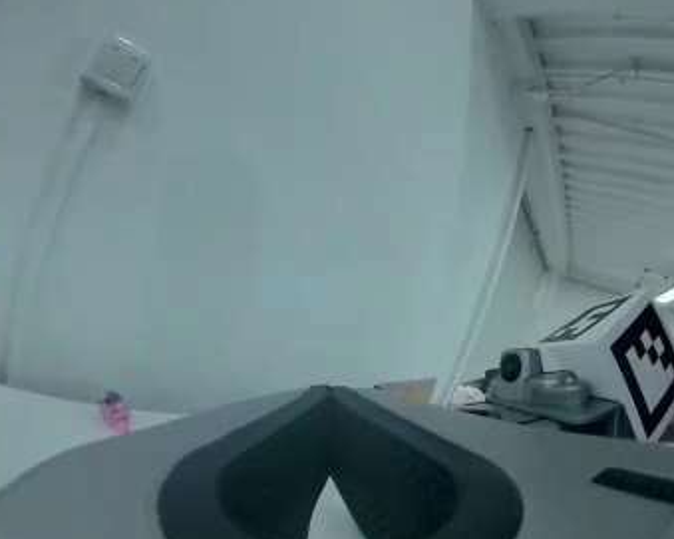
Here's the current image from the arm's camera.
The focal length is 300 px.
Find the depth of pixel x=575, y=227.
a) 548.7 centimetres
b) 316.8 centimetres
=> b
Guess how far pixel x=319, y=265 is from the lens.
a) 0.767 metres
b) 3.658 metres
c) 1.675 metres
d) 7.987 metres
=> a
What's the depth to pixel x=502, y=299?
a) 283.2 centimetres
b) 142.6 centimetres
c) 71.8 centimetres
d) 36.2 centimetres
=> a
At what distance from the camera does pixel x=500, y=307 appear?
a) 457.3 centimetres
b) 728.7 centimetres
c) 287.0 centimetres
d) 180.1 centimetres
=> c
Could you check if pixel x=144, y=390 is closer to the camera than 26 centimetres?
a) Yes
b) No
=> b
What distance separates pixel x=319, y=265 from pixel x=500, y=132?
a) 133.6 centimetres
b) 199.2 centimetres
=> a
